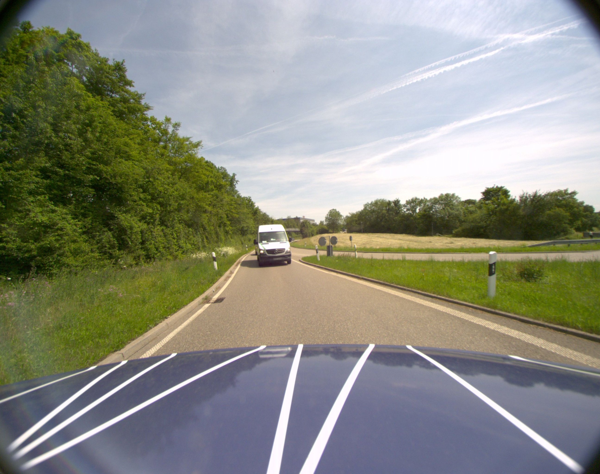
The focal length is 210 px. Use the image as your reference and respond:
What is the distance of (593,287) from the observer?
535 cm

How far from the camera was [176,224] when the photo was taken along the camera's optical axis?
1807 centimetres

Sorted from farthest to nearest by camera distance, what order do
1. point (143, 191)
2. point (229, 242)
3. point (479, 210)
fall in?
point (479, 210)
point (229, 242)
point (143, 191)

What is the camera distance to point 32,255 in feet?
26.0

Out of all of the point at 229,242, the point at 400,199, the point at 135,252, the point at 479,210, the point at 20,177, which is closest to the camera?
the point at 20,177

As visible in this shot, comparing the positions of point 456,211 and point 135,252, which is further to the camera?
point 456,211

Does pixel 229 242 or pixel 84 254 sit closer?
pixel 84 254

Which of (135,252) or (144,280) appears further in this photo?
(135,252)

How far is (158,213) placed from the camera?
15.4 metres

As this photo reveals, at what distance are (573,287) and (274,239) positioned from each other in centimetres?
1271

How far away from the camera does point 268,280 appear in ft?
28.0

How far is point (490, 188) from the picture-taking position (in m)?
56.7

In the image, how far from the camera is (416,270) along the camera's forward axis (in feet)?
31.2

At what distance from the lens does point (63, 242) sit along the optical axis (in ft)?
30.1

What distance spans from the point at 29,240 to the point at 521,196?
175 feet

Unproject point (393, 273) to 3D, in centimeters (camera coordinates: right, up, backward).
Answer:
(360, -132, -821)

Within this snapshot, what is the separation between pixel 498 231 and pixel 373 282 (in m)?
43.1

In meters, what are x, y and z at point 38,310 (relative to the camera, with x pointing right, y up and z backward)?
(-5.07, -1.37, -4.06)

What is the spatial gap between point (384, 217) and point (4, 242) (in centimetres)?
6960

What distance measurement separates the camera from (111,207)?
12347 millimetres

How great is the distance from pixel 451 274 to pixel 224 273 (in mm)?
9523

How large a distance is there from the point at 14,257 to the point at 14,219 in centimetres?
148

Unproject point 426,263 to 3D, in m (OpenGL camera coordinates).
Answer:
(6.53, -1.26, -11.03)
